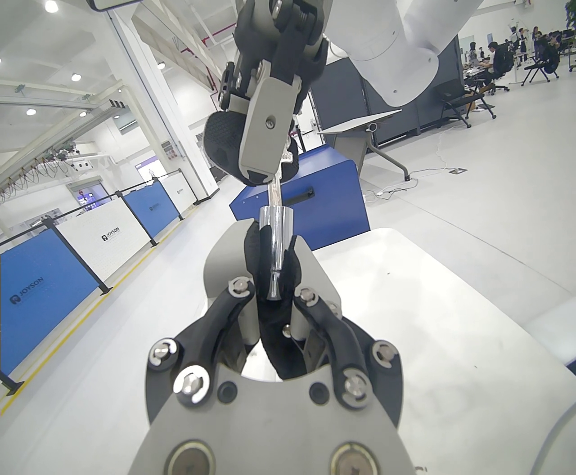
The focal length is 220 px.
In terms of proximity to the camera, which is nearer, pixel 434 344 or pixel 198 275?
pixel 434 344

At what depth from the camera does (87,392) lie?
4.520ft

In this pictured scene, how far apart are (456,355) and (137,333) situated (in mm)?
2177

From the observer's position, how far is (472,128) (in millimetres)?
3053

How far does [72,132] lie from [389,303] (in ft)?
23.932

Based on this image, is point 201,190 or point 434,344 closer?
point 434,344

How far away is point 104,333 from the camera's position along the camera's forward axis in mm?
2013

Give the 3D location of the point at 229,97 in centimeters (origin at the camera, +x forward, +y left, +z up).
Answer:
(12.6, 2.8, 8.6)

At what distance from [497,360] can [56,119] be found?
7.672m

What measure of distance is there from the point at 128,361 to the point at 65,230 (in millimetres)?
2480

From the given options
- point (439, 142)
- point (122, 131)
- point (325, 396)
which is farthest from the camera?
point (122, 131)

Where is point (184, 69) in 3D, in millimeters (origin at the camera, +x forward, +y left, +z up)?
(5683, 2499, 4742)

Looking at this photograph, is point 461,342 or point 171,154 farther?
point 171,154

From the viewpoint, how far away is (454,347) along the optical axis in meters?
0.293

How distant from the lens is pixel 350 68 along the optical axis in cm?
322.7

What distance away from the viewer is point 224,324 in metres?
0.076

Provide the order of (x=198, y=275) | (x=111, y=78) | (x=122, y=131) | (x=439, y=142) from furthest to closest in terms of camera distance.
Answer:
(x=122, y=131) > (x=111, y=78) > (x=439, y=142) > (x=198, y=275)

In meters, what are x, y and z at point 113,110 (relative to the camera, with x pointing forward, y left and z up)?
(4.827, 3.823, 3.100)

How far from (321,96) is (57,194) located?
19.568ft

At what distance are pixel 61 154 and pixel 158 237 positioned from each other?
3.260 meters

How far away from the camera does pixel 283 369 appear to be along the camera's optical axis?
0.110m

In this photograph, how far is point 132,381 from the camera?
52.06 inches

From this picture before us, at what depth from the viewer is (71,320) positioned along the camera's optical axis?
257.8cm
